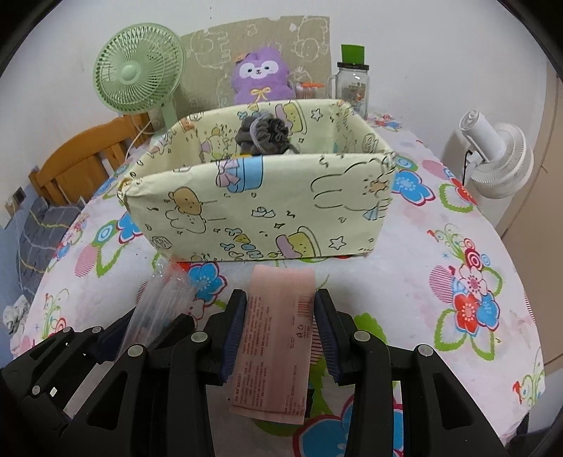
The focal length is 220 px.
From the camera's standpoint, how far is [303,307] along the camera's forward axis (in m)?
0.116

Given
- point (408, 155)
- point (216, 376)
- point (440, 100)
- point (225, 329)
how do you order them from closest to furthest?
point (216, 376)
point (225, 329)
point (408, 155)
point (440, 100)

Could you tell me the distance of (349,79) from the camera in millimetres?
349

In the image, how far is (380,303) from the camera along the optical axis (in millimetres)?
152

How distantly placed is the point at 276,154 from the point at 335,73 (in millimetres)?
466

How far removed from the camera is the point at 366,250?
0.565 feet

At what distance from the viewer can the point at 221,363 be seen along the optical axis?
68mm

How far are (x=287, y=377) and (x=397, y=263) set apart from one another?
13.7 centimetres

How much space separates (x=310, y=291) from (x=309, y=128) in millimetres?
194

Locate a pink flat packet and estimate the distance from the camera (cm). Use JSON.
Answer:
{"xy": [276, 337], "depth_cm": 10.7}

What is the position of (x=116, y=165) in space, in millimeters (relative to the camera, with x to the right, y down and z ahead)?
(-603, -279, 600)

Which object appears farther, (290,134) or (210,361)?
(290,134)

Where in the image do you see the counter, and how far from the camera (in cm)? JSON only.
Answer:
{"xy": [404, 280], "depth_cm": 16.1}

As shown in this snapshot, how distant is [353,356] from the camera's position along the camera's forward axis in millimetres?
70

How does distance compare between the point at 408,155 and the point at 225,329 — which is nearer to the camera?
the point at 225,329

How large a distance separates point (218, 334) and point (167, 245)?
0.118m

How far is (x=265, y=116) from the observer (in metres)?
0.190

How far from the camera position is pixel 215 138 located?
23.8 cm

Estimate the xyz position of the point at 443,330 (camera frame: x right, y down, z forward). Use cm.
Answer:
(13.1, 7.2, 12.6)
